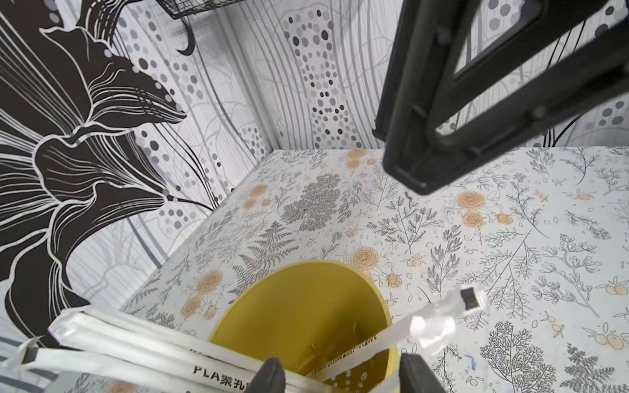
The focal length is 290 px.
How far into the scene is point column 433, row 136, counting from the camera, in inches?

2.6 inches

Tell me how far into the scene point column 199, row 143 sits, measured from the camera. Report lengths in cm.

61.1 centimeters

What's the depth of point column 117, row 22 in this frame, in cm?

48.1 centimeters

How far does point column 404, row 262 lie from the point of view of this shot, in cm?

36.8 centimeters

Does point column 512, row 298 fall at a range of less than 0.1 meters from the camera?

nope

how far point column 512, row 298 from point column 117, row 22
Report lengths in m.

0.652 meters

